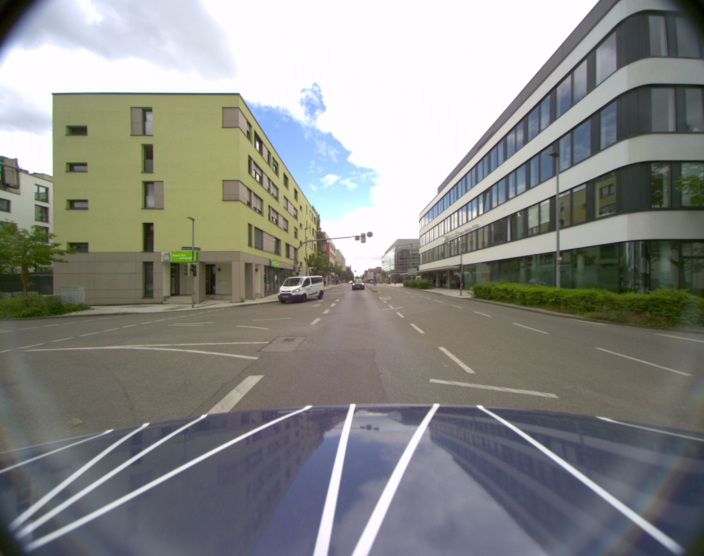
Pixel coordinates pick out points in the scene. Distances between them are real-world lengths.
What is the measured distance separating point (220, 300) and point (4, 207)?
3586cm

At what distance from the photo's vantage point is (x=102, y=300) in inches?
750

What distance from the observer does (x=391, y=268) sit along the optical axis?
255 ft

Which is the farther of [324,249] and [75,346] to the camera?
[324,249]

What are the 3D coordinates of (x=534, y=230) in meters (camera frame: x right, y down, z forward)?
(15.11, -4.16, 20.65)

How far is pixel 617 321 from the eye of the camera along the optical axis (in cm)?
929

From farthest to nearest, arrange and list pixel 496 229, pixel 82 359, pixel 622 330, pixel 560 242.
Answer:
pixel 496 229 → pixel 560 242 → pixel 622 330 → pixel 82 359

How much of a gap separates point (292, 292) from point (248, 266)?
6.38m

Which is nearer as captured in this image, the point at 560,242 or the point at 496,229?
the point at 560,242

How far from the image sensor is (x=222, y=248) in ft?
62.5

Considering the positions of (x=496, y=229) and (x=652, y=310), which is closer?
(x=652, y=310)

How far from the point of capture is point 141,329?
31.3 ft

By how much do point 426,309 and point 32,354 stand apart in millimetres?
13513

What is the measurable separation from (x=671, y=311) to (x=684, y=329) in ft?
2.06

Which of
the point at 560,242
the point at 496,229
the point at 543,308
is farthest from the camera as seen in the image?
the point at 496,229

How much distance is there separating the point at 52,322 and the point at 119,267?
25.8 feet

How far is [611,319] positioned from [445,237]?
29.4m

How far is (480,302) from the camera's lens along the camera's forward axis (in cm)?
1778

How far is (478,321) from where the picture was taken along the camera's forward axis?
31.2 feet

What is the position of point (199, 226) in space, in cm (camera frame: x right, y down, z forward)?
(-1184, -416, 1903)

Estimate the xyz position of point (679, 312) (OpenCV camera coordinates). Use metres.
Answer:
(10.73, 1.04, 8.14)

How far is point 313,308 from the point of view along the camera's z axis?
49.1 feet

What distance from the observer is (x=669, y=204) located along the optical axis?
11.9m
